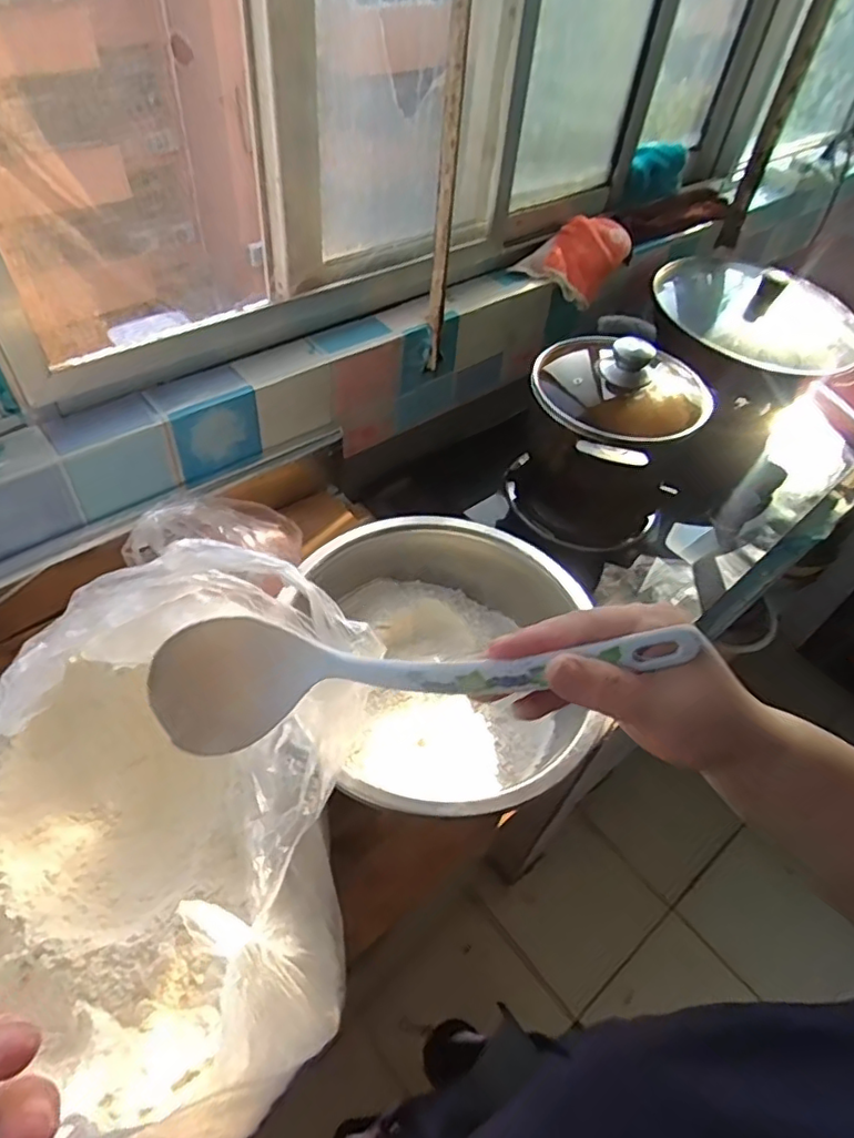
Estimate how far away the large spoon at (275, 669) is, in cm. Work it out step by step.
Edges: (162, 729), (694, 627)
Real size across the view: about 25.6 cm
Apparent size = sqrt((694 - 162)^2 + (729 - 627)^2) = 542 px
Focal length: about 660 px
Depth = focal length * real size / apparent size = 660 * 25.6 / 542 = 31.2 cm
